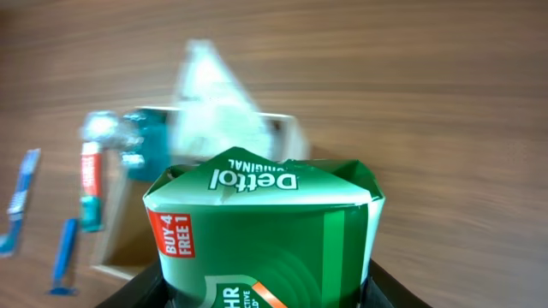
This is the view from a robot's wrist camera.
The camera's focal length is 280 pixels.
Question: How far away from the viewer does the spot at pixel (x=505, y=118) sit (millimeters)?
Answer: About 303 mm.

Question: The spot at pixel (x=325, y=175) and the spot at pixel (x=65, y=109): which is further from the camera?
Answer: The spot at pixel (x=65, y=109).

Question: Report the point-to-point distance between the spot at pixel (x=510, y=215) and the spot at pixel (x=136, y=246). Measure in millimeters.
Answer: About 411 mm.

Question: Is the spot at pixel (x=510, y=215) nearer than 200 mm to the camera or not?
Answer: No.

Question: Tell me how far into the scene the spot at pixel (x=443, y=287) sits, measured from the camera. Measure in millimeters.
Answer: About 282 mm.

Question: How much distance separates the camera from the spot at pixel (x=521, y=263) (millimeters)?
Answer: About 268 mm.

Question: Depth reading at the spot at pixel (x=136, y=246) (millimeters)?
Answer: About 330 mm.

